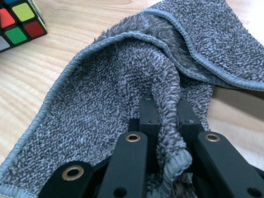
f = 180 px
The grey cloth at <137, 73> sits 3.9 in from the camera.
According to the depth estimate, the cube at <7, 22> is 7.5 in from the camera.
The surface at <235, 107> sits 4.6 in from the camera.
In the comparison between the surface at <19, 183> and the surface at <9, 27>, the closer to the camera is the surface at <19, 183>.
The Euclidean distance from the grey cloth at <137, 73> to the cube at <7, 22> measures 6.6 in.
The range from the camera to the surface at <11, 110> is 6.0 in.
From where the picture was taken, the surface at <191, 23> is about 4.6 in away.
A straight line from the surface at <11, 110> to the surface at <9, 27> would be 3.8 in long.
